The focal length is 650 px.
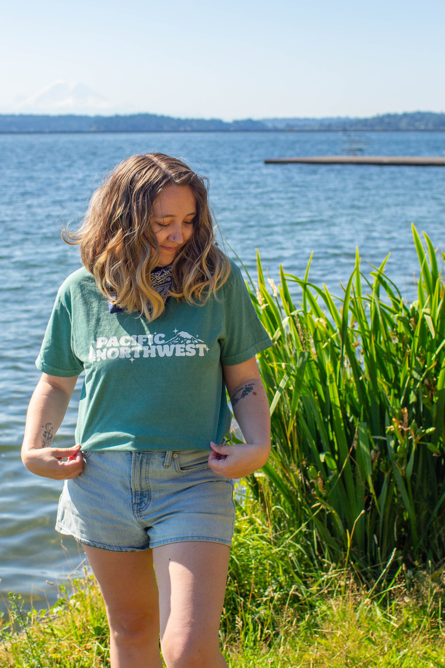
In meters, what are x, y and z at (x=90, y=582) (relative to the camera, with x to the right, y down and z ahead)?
(-0.63, 1.19, 3.15)

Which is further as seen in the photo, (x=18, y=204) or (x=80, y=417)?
(x=18, y=204)

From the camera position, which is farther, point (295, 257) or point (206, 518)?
point (295, 257)

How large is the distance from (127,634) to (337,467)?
118 cm

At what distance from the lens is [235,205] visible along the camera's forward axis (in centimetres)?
2451

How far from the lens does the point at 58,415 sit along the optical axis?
1.99m

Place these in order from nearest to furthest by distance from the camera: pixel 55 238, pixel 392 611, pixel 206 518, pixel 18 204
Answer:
pixel 206 518 < pixel 392 611 < pixel 55 238 < pixel 18 204

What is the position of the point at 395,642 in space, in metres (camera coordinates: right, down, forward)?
(0.63, 1.12, 2.42)

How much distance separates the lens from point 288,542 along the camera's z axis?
9.45 ft

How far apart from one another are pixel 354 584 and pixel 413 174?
4123 centimetres

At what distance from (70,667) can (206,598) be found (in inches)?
44.5

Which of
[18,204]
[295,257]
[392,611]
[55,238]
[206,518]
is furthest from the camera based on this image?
[18,204]

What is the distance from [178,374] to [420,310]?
131 centimetres

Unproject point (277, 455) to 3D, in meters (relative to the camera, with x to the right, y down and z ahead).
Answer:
(0.24, 0.53, 2.86)

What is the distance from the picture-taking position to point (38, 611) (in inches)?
129

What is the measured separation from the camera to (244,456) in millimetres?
1757

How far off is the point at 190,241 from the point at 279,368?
108 centimetres

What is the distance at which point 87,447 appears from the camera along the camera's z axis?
184cm

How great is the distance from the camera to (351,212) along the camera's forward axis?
879 inches

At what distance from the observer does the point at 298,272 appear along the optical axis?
1234 cm

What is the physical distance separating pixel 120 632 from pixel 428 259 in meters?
3.13

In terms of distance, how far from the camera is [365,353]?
273 centimetres
